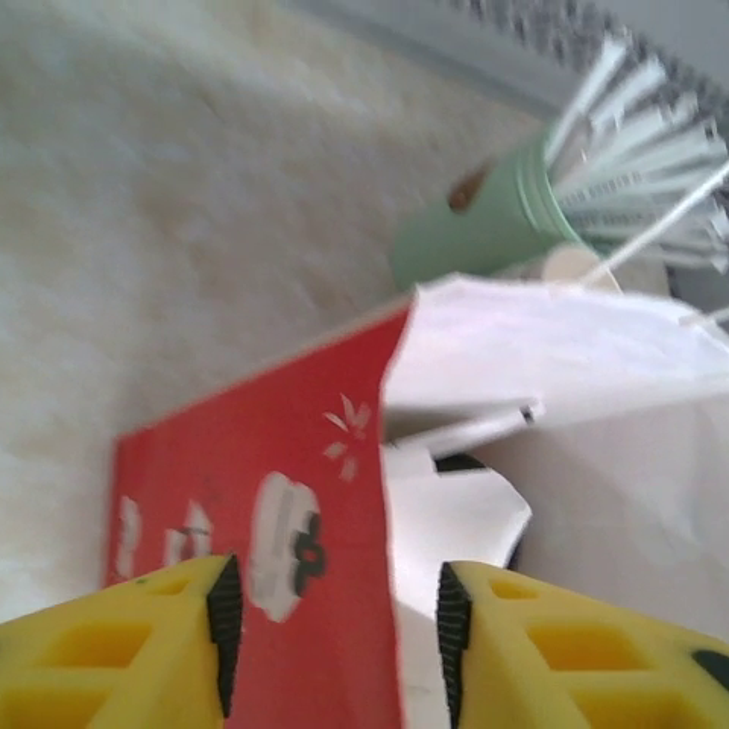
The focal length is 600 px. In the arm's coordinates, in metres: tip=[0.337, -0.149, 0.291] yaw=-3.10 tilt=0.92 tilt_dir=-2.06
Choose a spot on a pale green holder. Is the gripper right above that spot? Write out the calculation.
Pale green holder: at (514, 220)
Where the gripper would land: (49, 562)
Error right in the picture ≈ 0.227 m
Error up in the picture ≈ 0.213 m
Picture right, in the arm's axes = (cos(yaw), sin(yaw)) = (cos(-3.10), sin(-3.10)) = (-0.999, -0.042)
Picture up, in the arm's axes = (-sin(yaw), cos(yaw)) = (0.042, -0.999)
Move = error right × picture right + error up × picture up = 0.227 × (-0.999, -0.042) + 0.213 × (0.042, -0.999) = (-0.218, -0.222) m
Target = tip + move = (0.337, -0.149) + (-0.218, -0.222) = (0.119, -0.371) m
Length of the move = √((-0.218)² + (-0.222)²) = 0.311 m
Lined up (within 0.02 m)? 0.311 ≥ 0.02, so no
